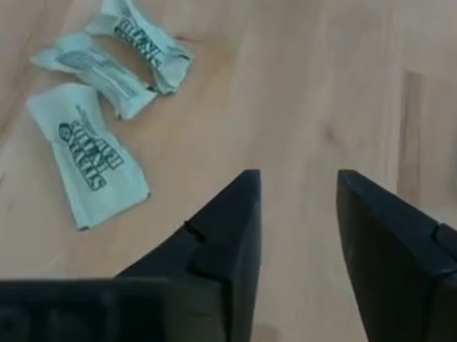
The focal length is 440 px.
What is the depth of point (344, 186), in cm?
9.9
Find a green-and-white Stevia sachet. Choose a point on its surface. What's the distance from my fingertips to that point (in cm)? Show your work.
Where the fingertips would meet: pixel (310, 195), depth ≈ 10.9 cm
Green-and-white Stevia sachet: pixel (102, 174), depth ≈ 18.6 cm
Ahead = object depth - fingertip depth = 18.6 - 10.9 = 7.7 cm
Right of the fingertips ≈ -8.1 cm
Down from the fingertips ≈ 0.4 cm
Straight-line distance = sqrt(ahead^2 + right^2 + down^2) = sqrt(7.7^2 + (-8.1)^2 + 0.4^2) = 11.2 cm
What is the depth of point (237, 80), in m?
0.217
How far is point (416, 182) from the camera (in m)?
0.206
